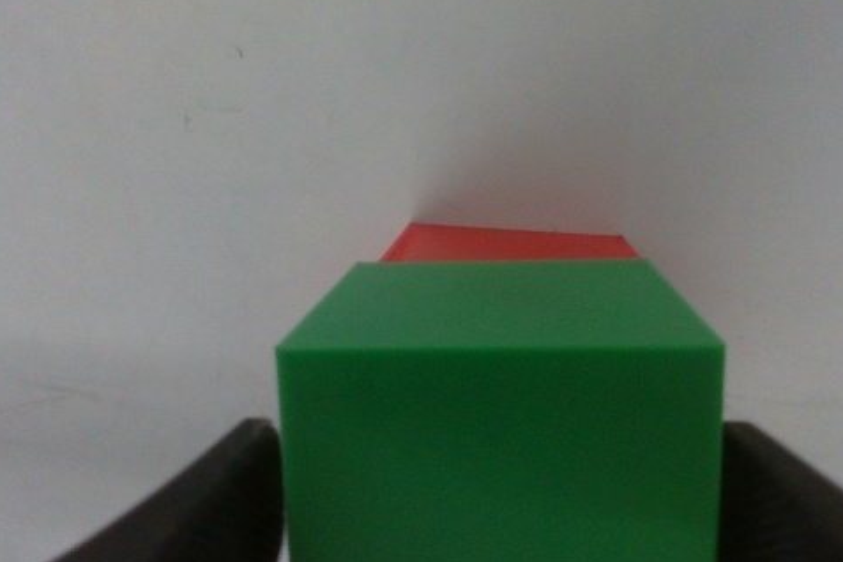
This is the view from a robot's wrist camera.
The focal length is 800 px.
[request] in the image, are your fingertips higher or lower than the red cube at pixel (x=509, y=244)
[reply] lower
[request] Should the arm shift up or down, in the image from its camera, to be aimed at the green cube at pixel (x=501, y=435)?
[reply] up
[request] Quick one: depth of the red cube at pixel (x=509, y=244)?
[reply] approximately 7.1 in
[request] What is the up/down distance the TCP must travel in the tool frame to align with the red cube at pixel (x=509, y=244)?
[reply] 0.5 in up
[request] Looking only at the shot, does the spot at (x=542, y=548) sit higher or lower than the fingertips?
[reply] lower
